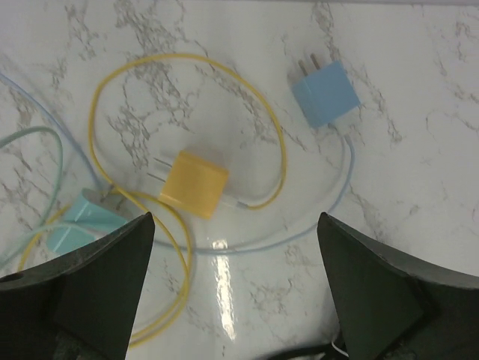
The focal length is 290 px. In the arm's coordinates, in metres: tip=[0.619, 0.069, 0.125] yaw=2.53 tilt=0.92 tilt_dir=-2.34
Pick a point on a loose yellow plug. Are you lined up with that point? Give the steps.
Loose yellow plug: pixel (195, 184)
Where the gripper would land if lowered vertically: (215, 211)
Error right in the image ≈ -0.014 m
Error up in the image ≈ 0.020 m
Image right, in the arm's axes = (cos(yaw), sin(yaw)) = (cos(2.53), sin(2.53)) = (-0.819, 0.574)
Image up, in the arm's axes = (-sin(yaw), cos(yaw)) = (-0.574, -0.819)
Move = error right × image right + error up × image up = -0.014 × (-0.819, 0.574) + 0.020 × (-0.574, -0.819) = (0.000, -0.024) m
Target = tip + move = (0.619, 0.069) + (0.000, -0.024) = (0.619, 0.045) m
Length of the move = √(0.000² + (-0.024)²) = 0.024 m
Lined up (within 0.02 m)? 0.024 ≥ 0.02, so no
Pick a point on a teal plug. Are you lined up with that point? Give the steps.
Teal plug: pixel (78, 221)
Where the gripper would land if lowered vertically: (215, 211)
Error right in the image ≈ -0.096 m
Error up in the image ≈ -0.005 m
Image right, in the arm's axes = (cos(yaw), sin(yaw)) = (cos(2.53), sin(2.53)) = (-0.819, 0.574)
Image up, in the arm's axes = (-sin(yaw), cos(yaw)) = (-0.574, -0.819)
Move = error right × image right + error up × image up = -0.096 × (-0.819, 0.574) + (-0.005) × (-0.574, -0.819) = (0.081, -0.051) m
Target = tip + move = (0.619, 0.069) + (0.081, -0.051) = (0.700, 0.018) m
Length of the move = √(0.081² + (-0.051)²) = 0.096 m
Lined up (within 0.02 m)? 0.096 ≥ 0.02, so no
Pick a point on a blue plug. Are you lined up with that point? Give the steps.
Blue plug: pixel (323, 91)
Where the gripper would land if lowered vertically: (215, 211)
Error right in the image ≈ 0.089 m
Error up in the image ≈ 0.096 m
Image right, in the arm's axes = (cos(yaw), sin(yaw)) = (cos(2.53), sin(2.53)) = (-0.819, 0.574)
Image up, in the arm's axes = (-sin(yaw), cos(yaw)) = (-0.574, -0.819)
Move = error right × image right + error up × image up = 0.089 × (-0.819, 0.574) + 0.096 × (-0.574, -0.819) = (-0.128, -0.028) m
Target = tip + move = (0.619, 0.069) + (-0.128, -0.028) = (0.491, 0.041) m
Length of the move = √((-0.128)² + (-0.028)²) = 0.131 m
Lined up (within 0.02 m)? 0.131 ≥ 0.02, so no
